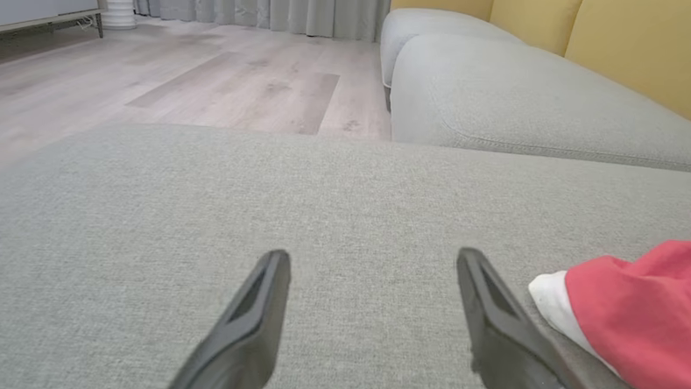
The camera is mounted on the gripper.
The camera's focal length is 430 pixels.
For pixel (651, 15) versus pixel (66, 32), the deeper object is pixel (66, 32).
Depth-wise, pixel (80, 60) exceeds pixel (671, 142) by 1562mm.
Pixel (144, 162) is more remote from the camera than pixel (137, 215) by 81mm.
